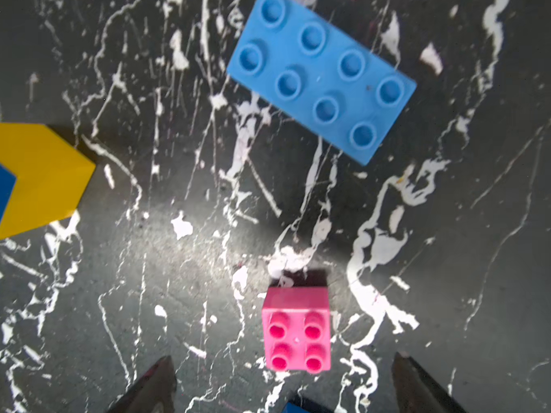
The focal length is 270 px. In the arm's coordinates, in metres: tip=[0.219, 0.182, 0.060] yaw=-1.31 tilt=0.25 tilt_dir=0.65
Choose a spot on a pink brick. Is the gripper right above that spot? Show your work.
Pink brick: pixel (296, 308)
Where the gripper would land: (295, 315)
Error right in the image ≈ 0.000 m
Error up in the image ≈ 0.003 m
Image right, in the arm's axes = (cos(yaw), sin(yaw)) = (cos(-1.31), sin(-1.31)) = (0.258, -0.966)
Image up, in the arm's axes = (-sin(yaw), cos(yaw)) = (0.966, 0.258)
Move = error right × image right + error up × image up = 0.000 × (0.258, -0.966) + 0.003 × (0.966, 0.258) = (0.003, 0.001) m
Target = tip + move = (0.219, 0.182) + (0.003, 0.001) = (0.222, 0.183) m
Distance to move = √(0.003² + 0.001²) = 0.003 m
Lined up (within 0.02 m)? 0.003 < 0.02, so yes
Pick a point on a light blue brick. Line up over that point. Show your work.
Light blue brick: pixel (296, 59)
Where the gripper would land: (295, 315)
Error right in the image ≈ -0.001 m
Error up in the image ≈ 0.100 m
Image right, in the arm's axes = (cos(yaw), sin(yaw)) = (cos(-1.31), sin(-1.31)) = (0.258, -0.966)
Image up, in the arm's axes = (-sin(yaw), cos(yaw)) = (0.966, 0.258)
Move = error right × image right + error up × image up = -0.001 × (0.258, -0.966) + 0.100 × (0.966, 0.258) = (0.096, 0.027) m
Target = tip + move = (0.219, 0.182) + (0.096, 0.027) = (0.315, 0.209) m
Distance to move = √(0.096² + 0.027²) = 0.100 m
Lined up to begin with (within 0.02 m)? 0.100 ≥ 0.02, so no
